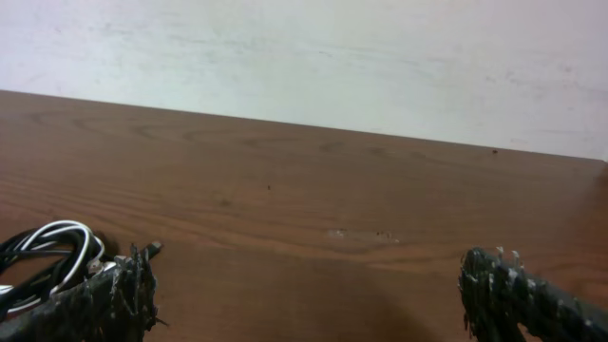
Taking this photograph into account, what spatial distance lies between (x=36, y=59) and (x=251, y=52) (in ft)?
1.401

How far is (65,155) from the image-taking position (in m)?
0.452

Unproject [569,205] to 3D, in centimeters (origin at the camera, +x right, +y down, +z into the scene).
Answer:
(40.3, 5.4, 45.7)

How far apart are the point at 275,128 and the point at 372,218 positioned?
28.3 cm

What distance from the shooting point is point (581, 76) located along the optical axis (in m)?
0.546

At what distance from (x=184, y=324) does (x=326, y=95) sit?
45.5cm

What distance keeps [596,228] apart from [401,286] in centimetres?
32.6

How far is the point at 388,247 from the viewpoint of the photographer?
1.133 feet

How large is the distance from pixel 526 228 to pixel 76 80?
0.814 m

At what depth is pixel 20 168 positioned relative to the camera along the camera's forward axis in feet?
1.356

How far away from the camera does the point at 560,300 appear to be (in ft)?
0.204

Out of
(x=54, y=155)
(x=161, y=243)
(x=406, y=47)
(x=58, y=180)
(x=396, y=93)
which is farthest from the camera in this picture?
(x=396, y=93)

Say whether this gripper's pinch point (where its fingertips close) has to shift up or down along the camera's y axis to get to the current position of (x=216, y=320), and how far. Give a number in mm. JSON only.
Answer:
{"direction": "down", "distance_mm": 91}

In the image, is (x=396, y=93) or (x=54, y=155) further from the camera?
(x=396, y=93)

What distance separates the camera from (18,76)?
0.615m

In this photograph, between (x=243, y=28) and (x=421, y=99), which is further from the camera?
(x=421, y=99)

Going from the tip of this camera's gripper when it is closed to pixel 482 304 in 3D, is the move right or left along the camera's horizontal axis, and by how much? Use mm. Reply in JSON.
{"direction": "right", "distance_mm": 47}

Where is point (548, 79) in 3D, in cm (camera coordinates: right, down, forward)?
(44.8, -16.3, 55.2)

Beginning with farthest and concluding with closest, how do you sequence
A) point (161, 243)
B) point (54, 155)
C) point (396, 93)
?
point (396, 93), point (54, 155), point (161, 243)

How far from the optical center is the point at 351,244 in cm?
34.3

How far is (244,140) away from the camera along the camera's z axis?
53.9cm

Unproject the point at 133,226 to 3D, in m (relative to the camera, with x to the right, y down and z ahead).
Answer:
(-0.186, 0.063, 0.339)

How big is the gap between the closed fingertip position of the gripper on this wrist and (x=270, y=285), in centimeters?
20.9

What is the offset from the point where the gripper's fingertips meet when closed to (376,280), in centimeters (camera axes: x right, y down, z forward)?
(7.5, 7.5, 20.9)

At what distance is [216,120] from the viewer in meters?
0.600

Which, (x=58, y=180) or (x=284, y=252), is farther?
(x=58, y=180)

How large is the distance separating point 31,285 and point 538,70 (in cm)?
75.8
